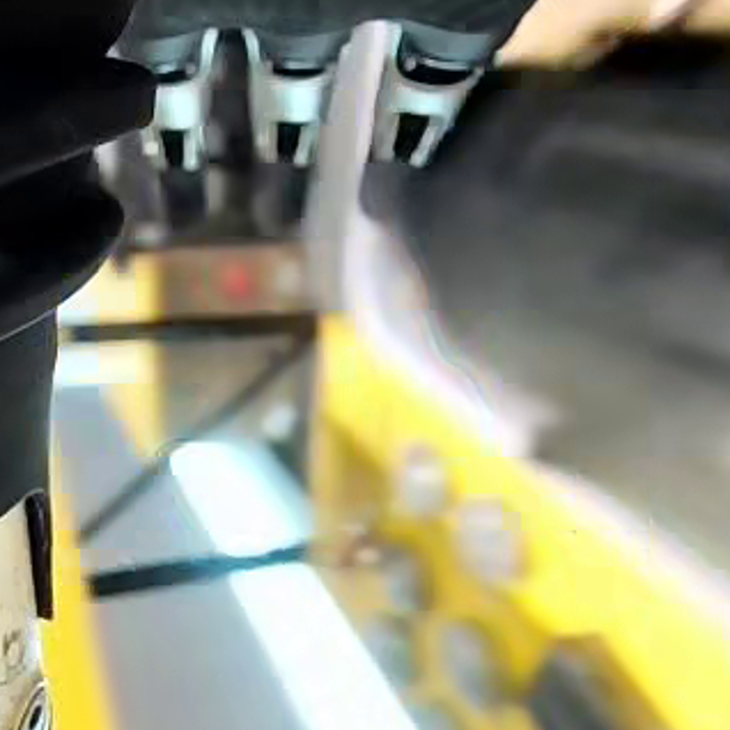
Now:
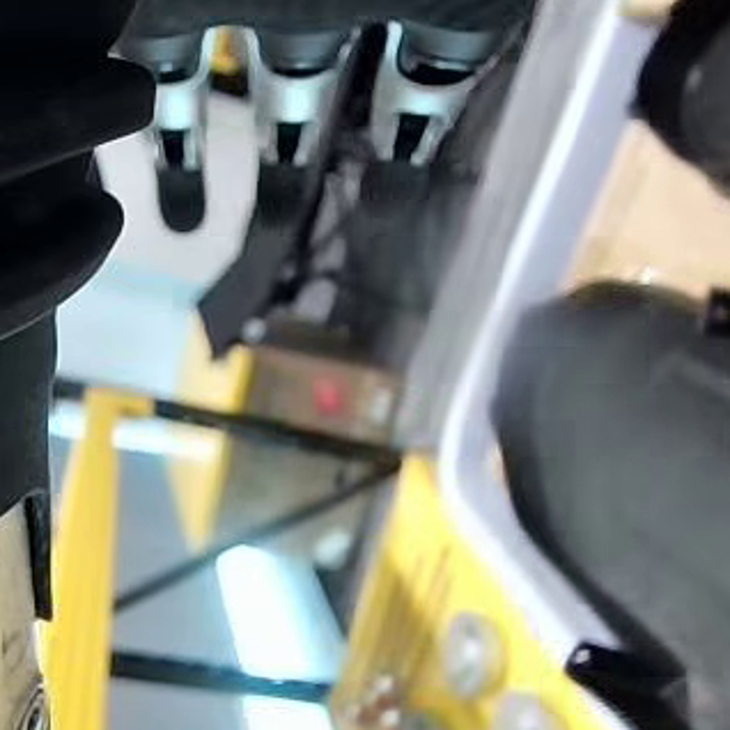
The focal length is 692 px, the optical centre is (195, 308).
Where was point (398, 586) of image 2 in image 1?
[345, 437]
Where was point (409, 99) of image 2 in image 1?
on the gripper
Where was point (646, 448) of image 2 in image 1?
[554, 230]
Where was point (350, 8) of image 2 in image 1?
on the gripper
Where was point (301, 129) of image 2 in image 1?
on the gripper
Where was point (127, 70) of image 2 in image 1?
on the gripper
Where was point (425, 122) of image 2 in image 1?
on the gripper
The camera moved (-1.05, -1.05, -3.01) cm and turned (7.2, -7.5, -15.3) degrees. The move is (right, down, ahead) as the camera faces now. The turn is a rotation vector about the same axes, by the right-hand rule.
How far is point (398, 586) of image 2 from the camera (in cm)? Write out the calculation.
Same point in image 1: (345, 437)
Lens distortion: small
With the camera's turn undone = (345, 437) rotated by (-7.2, 7.5, 15.3) degrees = (395, 586)
Shift in x = 395 − 398 = -3 px, too small to triangulate
Estimated depth ≈ 95.5 cm
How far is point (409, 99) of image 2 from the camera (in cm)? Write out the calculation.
Same point in image 1: it moves with the camera, so can't triangulate
Estimated depth ≈ 13.5 cm
